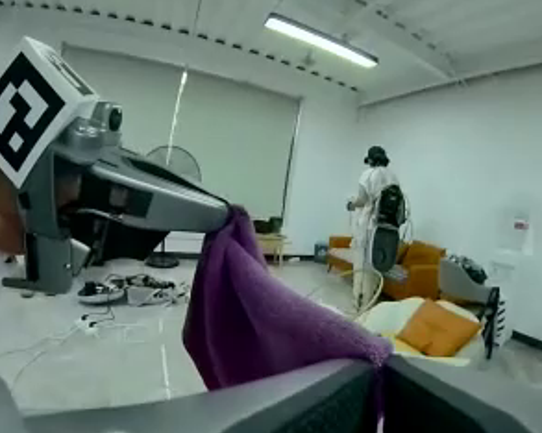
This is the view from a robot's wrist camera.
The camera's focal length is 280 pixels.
Between point x=385, y=39 and point x=513, y=167, what's the distance, in metres? Just the number.
1.87
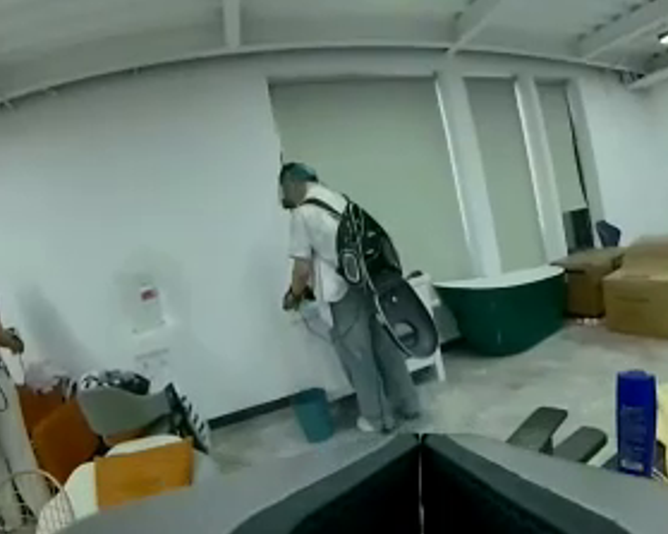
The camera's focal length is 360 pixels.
Between point x=96, y=247 and point x=183, y=197, what's the distance, in metres? Just the number.
0.75
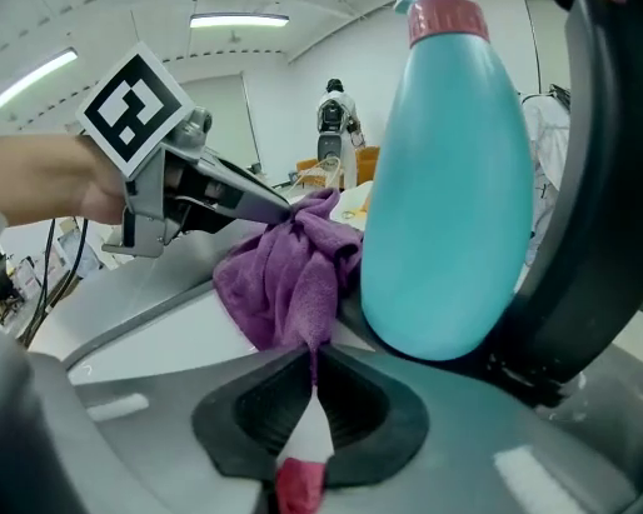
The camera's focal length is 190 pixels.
Between point x=222, y=200 and point x=297, y=111, what's the distance, in metres? Just the number.
4.70
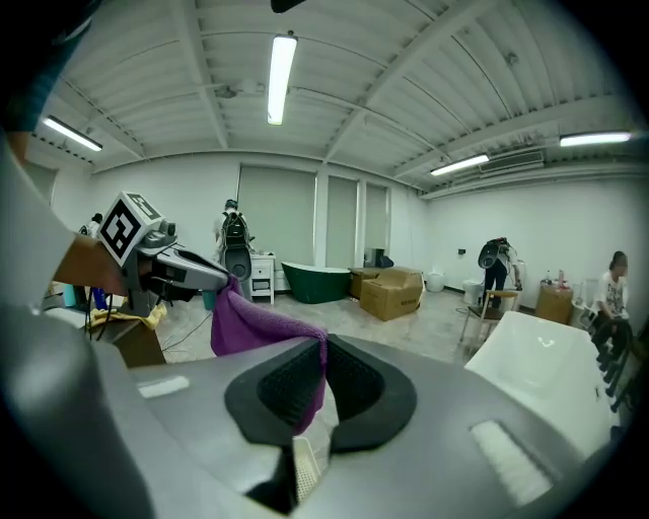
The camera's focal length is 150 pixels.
Between point x=206, y=186 and point x=251, y=180, what's the distance, in metres? Just the number.
0.92
